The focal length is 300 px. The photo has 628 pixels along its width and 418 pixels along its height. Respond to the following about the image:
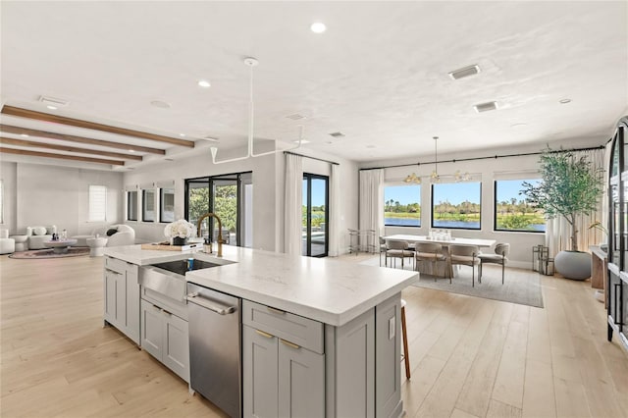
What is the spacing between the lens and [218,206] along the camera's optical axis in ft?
26.3

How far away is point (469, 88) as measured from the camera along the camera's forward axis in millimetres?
3559

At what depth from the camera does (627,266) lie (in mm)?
2594

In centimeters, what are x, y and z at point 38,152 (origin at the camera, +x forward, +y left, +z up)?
(828, 766, 157)

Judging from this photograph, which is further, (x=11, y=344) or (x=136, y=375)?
(x=11, y=344)

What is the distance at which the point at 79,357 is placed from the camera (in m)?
2.72

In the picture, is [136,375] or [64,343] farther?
[64,343]

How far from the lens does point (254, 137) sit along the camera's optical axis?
20.4ft

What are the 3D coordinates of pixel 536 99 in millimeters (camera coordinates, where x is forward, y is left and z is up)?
(3910, -2920, 1437)

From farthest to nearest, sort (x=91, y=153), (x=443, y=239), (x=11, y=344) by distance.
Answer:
(x=91, y=153), (x=443, y=239), (x=11, y=344)

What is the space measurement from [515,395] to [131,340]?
344cm

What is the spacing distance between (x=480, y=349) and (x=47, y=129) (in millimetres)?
8174

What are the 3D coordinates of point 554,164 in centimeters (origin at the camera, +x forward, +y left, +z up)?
(562, -455, 84)

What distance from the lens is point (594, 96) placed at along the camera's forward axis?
3801mm

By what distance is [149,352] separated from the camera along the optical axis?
2668 mm

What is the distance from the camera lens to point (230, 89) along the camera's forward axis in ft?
11.9

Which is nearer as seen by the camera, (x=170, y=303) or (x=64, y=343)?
(x=170, y=303)

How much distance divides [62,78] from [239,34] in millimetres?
2376

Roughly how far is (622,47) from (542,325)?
2915mm

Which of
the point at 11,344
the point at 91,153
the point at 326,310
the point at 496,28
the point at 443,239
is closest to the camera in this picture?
the point at 326,310

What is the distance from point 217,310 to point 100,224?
12014 mm

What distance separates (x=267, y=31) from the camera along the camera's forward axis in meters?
2.42

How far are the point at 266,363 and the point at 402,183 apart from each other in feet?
25.3
